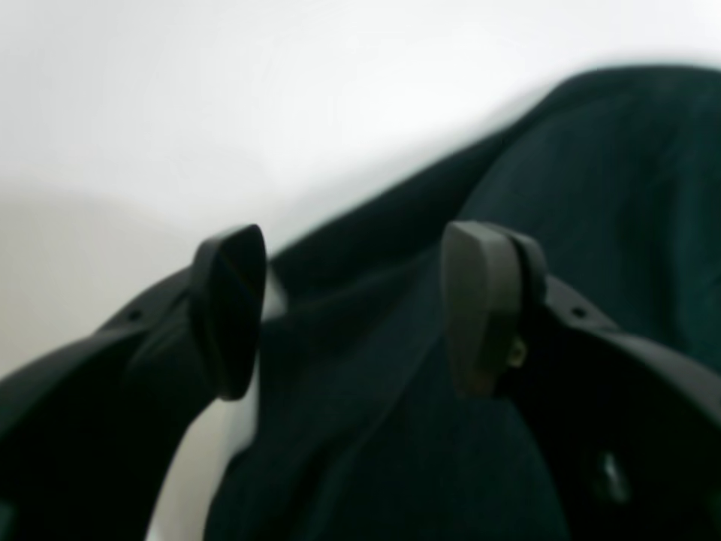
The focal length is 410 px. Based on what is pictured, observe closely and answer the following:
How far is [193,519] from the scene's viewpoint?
6.87 inches

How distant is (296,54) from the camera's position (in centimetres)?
19.4

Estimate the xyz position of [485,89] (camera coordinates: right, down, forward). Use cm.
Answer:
(6.5, -9.3, 21.1)

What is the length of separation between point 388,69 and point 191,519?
0.23m

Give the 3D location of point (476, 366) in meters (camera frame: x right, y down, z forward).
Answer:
(0.025, 0.021, 0.088)

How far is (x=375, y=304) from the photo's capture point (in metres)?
0.19

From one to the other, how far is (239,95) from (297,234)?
0.225 feet

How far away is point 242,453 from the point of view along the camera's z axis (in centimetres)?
17.9

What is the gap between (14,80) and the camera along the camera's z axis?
6.60 inches

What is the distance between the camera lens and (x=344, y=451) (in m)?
0.18

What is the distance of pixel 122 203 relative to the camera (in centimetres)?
17.2

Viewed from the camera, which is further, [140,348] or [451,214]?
[451,214]

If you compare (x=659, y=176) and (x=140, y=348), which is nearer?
(x=140, y=348)

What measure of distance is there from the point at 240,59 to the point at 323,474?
0.19 metres

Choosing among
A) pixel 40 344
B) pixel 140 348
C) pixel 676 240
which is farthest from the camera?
pixel 676 240

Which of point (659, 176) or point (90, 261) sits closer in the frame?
point (90, 261)

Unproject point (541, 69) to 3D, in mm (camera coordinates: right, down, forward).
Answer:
(97, -108, 219)

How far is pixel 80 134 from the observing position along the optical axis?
0.17 m

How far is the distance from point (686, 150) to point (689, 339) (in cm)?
11.3

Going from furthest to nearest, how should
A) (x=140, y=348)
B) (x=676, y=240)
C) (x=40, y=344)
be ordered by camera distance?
(x=676, y=240) > (x=40, y=344) > (x=140, y=348)

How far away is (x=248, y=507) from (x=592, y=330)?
16.3cm

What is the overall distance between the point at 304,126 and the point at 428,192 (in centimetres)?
6.6

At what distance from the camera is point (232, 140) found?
7.24 inches
